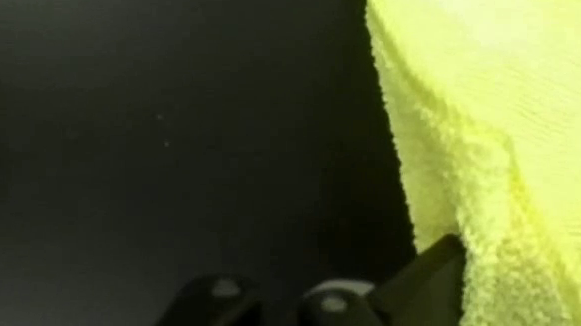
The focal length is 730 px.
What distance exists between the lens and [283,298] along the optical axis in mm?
202

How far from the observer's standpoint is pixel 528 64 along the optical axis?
194mm

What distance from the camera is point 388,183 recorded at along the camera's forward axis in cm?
20.3

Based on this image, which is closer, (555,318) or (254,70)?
(555,318)

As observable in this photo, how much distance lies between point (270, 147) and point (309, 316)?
0.092 m

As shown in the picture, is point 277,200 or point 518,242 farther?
point 277,200

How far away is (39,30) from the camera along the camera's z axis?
21.1 cm

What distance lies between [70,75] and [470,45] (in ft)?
0.363

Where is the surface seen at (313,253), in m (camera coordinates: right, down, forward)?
(0.006, 0.025, 0.203)

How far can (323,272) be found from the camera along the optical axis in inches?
7.96

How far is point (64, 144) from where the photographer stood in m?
0.209

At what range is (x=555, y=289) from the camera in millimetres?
133

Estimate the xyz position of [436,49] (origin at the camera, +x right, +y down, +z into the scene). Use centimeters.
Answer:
(3.8, -3.0, 19.1)

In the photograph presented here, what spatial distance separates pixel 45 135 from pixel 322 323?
12.2cm

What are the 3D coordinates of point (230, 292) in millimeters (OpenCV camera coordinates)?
(-10, 22, 128)

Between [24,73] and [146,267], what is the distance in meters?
0.064

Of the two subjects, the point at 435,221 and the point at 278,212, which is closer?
the point at 435,221

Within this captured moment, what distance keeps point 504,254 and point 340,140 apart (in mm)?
68

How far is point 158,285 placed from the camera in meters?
0.205

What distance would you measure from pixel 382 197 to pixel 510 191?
56mm

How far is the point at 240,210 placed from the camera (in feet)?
0.672

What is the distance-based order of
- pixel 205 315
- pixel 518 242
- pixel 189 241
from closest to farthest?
1. pixel 205 315
2. pixel 518 242
3. pixel 189 241

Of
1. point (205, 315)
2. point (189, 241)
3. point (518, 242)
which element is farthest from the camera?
point (189, 241)
